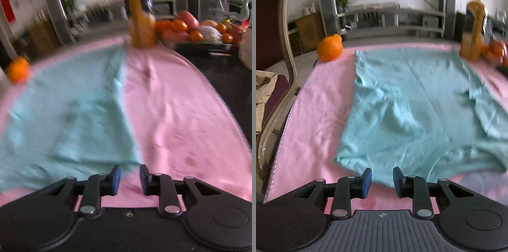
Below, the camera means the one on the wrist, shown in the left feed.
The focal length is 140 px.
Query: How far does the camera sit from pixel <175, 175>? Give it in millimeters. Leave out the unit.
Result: 173
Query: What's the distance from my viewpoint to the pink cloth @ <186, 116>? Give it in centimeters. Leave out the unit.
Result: 22.7
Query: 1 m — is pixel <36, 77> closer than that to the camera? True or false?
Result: true
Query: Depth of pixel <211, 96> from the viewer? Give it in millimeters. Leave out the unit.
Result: 244
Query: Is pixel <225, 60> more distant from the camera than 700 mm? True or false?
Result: false
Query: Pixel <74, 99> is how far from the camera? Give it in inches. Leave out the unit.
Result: 12.5
